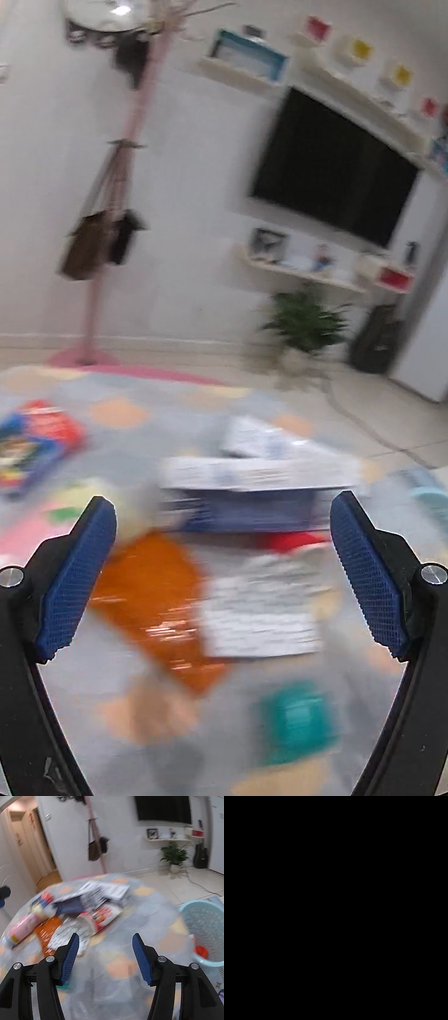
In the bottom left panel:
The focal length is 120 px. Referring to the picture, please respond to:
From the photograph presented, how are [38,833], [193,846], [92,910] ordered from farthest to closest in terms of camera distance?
[38,833] → [193,846] → [92,910]

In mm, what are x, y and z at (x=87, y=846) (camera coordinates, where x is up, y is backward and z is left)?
(877, -1481, 336)

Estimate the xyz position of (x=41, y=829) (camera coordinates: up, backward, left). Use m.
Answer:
(2.119, -2.199, 1.853)

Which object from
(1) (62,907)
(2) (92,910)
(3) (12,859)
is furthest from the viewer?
(3) (12,859)

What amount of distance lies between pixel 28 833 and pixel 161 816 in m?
2.962

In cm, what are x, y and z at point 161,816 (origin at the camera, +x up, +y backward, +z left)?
(134.8, -123.7, -74.5)

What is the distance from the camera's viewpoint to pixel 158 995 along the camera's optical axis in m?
0.046

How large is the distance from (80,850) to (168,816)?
146.5 centimetres

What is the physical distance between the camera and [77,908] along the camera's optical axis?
9.26 inches

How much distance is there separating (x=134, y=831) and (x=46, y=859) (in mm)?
2350

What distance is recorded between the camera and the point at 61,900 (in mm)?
250

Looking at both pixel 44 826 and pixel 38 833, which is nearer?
pixel 44 826

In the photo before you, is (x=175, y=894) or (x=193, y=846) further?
(x=193, y=846)

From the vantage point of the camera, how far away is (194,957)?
0.164 meters

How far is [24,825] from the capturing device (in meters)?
1.741

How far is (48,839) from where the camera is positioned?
130.7cm

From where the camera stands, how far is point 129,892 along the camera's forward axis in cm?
31.9

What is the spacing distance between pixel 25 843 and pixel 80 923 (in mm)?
3140

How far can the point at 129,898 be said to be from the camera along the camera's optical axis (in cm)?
30.1

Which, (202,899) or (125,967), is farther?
(202,899)

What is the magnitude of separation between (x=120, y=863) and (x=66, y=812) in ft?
3.738

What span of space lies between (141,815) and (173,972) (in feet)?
5.945

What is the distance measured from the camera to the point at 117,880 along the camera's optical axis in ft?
1.226
